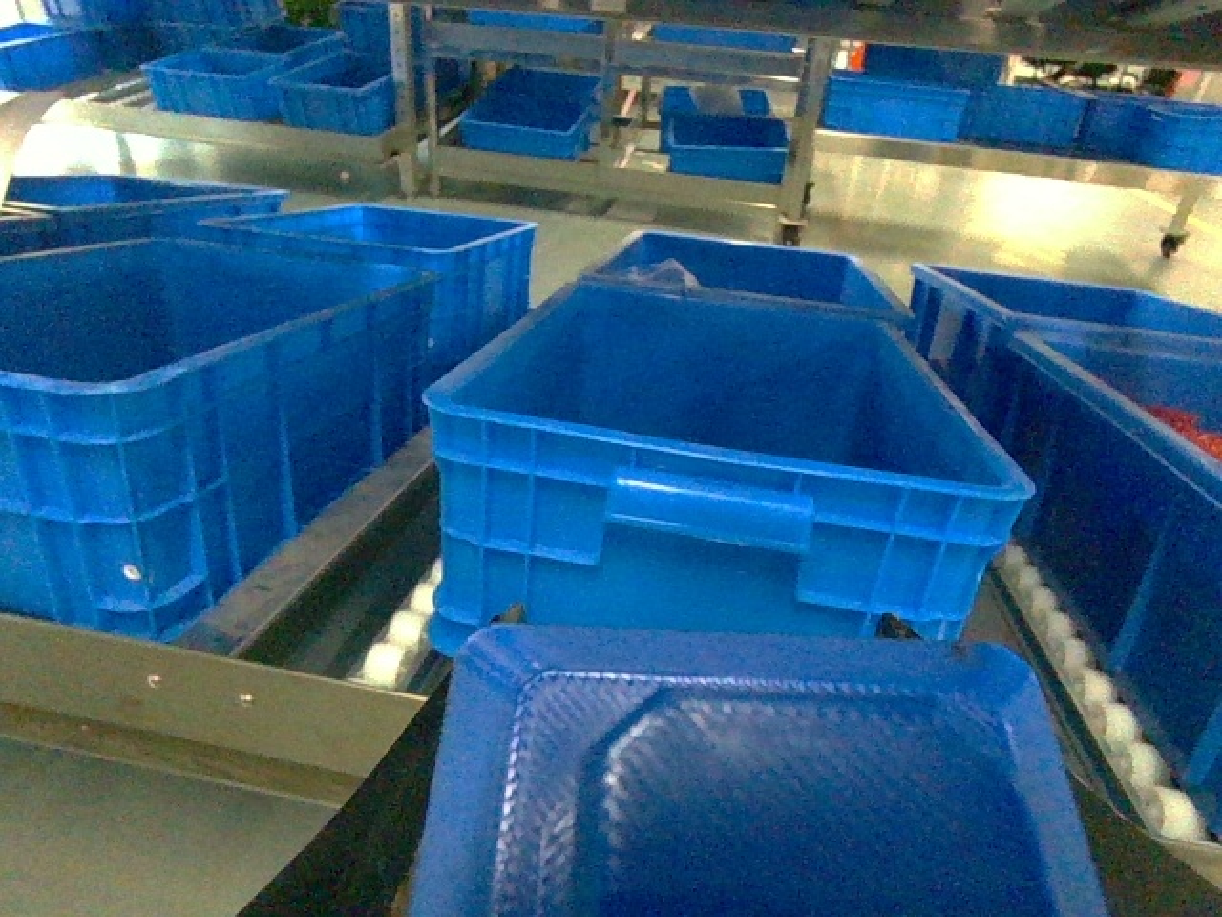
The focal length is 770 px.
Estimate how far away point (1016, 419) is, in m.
0.731
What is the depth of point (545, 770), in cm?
6.9
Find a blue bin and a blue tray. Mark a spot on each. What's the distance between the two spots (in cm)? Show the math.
Blue bin: pixel (197, 390), depth ≈ 42.8 cm
Blue tray: pixel (680, 463), depth ≈ 38.1 cm
Difference across the image ≈ 26.9 cm
Depth difference = 42.8 − 38.1 = 4.7 cm
Distance = √(difference across the image² + depth difference²) = √(26.9² + 4.7²) = 27.3 cm
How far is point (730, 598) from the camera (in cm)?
41.6
